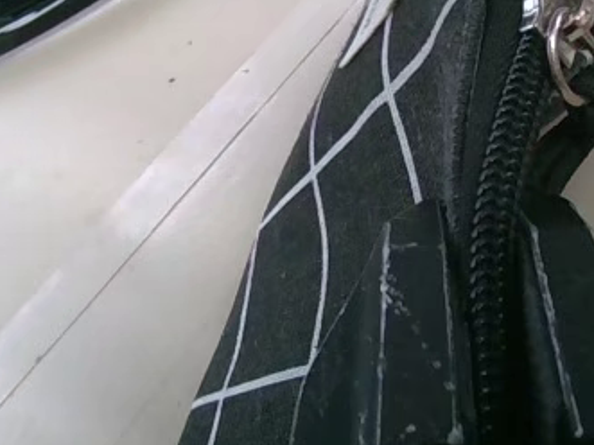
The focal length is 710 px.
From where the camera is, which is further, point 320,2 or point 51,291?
point 320,2

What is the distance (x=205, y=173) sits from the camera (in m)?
0.21

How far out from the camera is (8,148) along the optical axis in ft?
0.84

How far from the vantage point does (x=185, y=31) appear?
10.56 inches

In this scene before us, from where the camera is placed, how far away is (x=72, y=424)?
0.18 meters

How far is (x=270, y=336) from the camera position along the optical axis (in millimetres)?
150

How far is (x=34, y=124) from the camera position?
261mm

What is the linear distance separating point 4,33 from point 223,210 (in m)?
0.15

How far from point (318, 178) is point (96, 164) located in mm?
102

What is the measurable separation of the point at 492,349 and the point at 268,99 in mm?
170

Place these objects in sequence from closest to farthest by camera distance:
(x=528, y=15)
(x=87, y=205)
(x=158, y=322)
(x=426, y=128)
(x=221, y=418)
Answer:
(x=528, y=15) → (x=426, y=128) → (x=221, y=418) → (x=158, y=322) → (x=87, y=205)

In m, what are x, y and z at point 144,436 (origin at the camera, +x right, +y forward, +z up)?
(-0.033, 0.167, -0.048)

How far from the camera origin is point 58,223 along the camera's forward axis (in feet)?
0.73

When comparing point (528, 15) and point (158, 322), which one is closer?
point (528, 15)

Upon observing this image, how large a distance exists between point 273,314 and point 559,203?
87 mm

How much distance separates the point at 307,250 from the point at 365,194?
27 mm

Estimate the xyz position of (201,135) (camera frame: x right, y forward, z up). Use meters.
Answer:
(-0.029, 0.227, 0.027)

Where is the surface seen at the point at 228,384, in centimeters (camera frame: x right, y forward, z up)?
(-1.4, 15.7, -3.4)

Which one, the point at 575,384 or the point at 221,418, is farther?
the point at 221,418

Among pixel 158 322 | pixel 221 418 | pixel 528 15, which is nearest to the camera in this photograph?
pixel 528 15

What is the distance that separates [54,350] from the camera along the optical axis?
19.3 cm

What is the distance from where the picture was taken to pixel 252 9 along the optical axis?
26.3cm

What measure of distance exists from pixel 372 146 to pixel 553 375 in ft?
0.25
